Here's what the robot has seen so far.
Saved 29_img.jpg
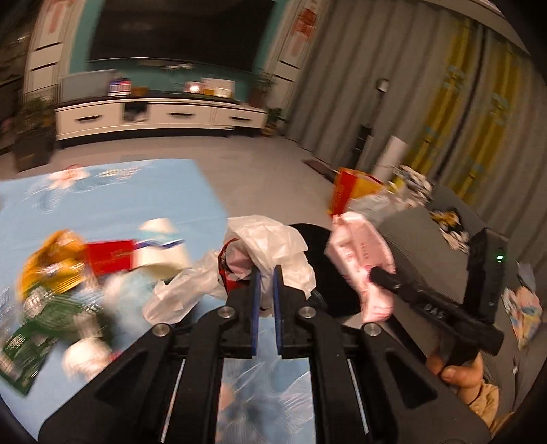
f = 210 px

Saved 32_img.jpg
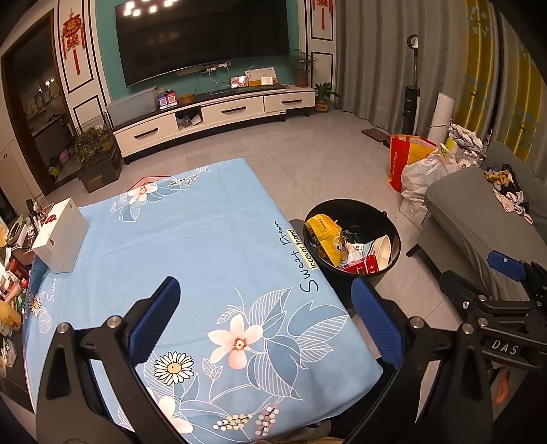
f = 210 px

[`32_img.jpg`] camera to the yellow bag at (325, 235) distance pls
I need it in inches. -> 15.8 inches
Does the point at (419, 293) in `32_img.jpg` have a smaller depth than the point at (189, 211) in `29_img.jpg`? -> no
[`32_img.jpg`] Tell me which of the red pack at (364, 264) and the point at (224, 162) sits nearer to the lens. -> the red pack at (364, 264)
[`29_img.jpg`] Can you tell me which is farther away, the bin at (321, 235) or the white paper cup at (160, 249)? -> the bin
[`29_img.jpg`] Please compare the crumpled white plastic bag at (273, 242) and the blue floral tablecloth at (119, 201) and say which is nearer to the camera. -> the crumpled white plastic bag
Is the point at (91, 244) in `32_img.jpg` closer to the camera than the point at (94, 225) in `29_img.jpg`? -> no
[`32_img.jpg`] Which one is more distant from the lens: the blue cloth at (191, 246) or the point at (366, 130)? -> the point at (366, 130)
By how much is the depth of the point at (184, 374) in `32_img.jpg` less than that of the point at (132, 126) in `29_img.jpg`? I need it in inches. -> 44.4 inches
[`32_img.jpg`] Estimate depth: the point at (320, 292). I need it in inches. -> 13.5 inches
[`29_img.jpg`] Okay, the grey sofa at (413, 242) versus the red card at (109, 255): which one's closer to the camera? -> the red card
